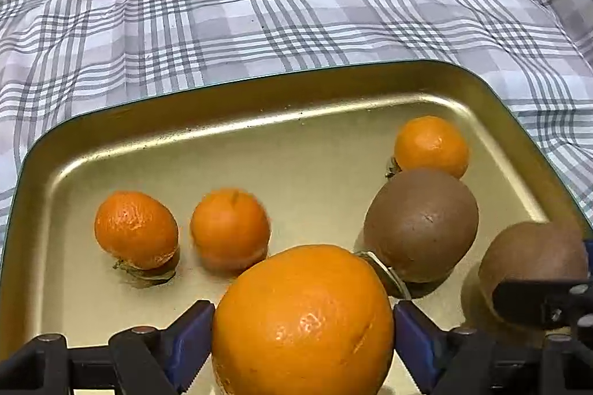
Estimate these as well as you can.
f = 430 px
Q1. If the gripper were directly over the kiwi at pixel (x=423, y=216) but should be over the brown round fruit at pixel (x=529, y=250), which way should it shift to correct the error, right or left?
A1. right

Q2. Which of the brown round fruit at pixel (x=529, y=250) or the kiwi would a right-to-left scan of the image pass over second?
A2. the kiwi

